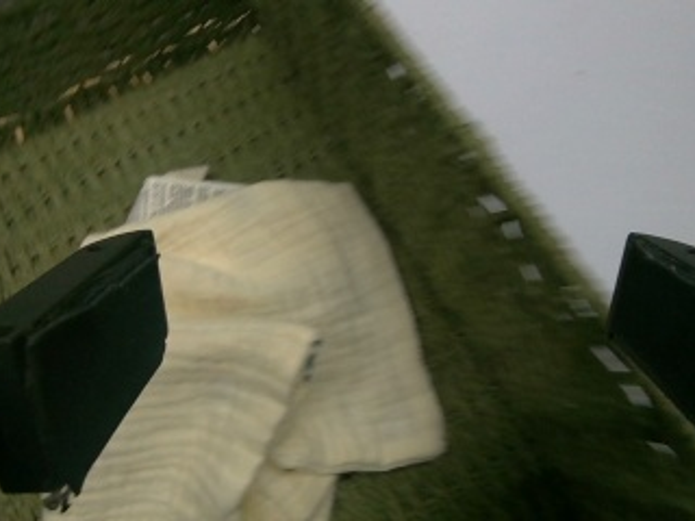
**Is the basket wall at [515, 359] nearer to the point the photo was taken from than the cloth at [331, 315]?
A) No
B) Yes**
B) Yes

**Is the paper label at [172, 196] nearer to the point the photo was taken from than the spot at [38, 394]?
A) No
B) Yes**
A) No

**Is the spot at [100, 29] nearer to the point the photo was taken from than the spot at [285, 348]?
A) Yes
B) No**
B) No

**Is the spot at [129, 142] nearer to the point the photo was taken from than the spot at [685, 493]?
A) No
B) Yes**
A) No

